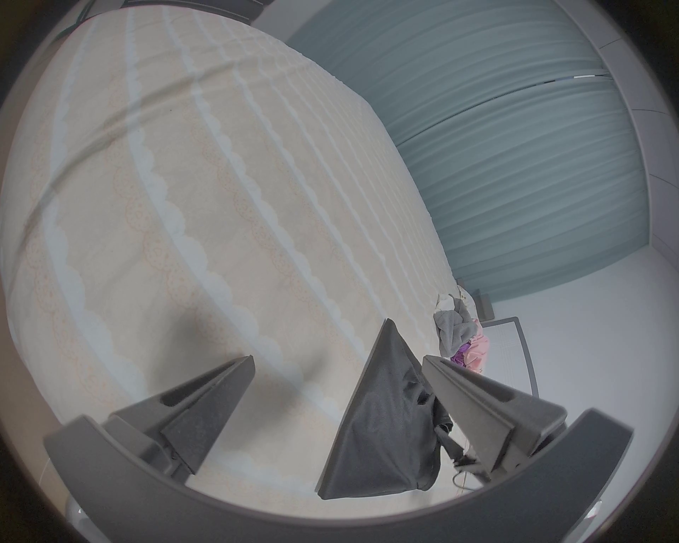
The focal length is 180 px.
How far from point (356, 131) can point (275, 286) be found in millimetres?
519

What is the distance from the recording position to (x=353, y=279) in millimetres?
231

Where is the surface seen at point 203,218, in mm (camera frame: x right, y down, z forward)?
(-98, -39, 111)

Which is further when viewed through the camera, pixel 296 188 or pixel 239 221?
pixel 296 188

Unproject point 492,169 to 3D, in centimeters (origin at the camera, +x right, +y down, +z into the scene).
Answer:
(114.4, -76.5, 100.1)

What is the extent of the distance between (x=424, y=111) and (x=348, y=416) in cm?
171.0

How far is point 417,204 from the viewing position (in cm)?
83.3

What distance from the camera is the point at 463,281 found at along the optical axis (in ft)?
5.094

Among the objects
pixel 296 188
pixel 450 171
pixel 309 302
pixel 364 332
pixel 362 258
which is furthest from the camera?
pixel 450 171

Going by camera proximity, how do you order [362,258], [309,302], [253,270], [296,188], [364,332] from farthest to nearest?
[362,258] > [364,332] > [296,188] > [309,302] > [253,270]

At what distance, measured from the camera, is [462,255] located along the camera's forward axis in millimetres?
1446

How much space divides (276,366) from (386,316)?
0.622 ft

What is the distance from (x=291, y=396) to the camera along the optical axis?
12.5cm

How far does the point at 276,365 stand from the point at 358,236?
0.205 m

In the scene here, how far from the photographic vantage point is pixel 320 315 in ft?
0.572

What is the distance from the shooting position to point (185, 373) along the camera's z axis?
7.8cm

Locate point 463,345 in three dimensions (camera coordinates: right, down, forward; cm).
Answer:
(42.2, 25.2, 52.5)

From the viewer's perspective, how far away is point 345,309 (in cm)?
20.5

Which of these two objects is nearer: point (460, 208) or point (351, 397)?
point (351, 397)

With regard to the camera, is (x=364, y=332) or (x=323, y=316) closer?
(x=323, y=316)

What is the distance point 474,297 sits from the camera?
155.4 cm

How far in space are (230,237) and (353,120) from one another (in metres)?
0.588

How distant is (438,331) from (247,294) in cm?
54.2
